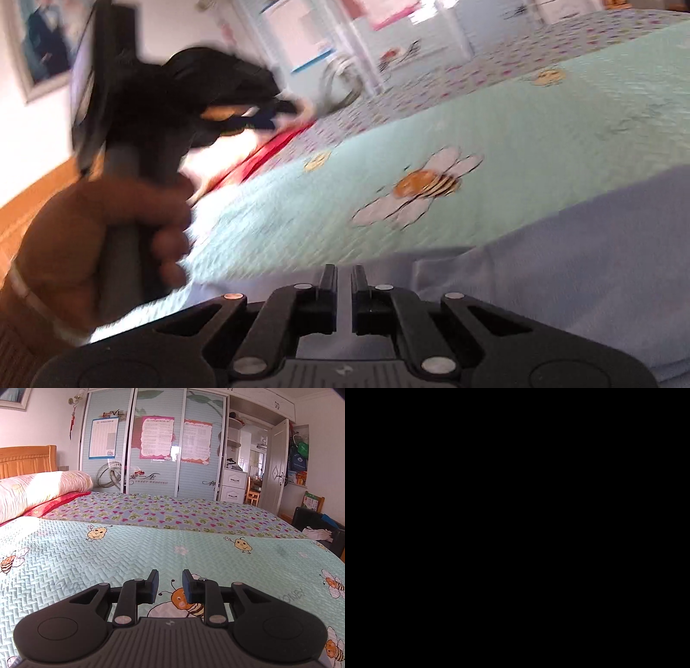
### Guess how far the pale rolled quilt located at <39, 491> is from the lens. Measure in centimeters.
70

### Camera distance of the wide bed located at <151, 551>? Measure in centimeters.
48

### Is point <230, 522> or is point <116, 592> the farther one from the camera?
point <230, 522>

